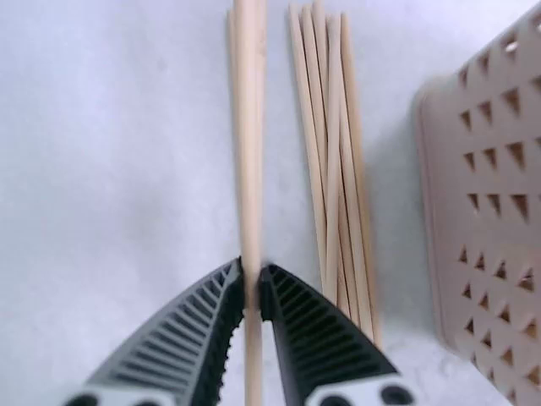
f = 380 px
From the camera's viewpoint, the closer of pixel (337, 76) and pixel (469, 138) is pixel (469, 138).
Between pixel (51, 283) and pixel (483, 95), the object deeper in the scene is pixel (51, 283).
Pixel (423, 167) is at a depth of 7.8 inches.
From the lens, pixel (92, 355) is about 8.4 inches away.
The estimated depth of pixel (387, 139) from the camera is 8.0 inches.
The distance of pixel (469, 138) from pixel (337, 76) is about 3.0 inches.
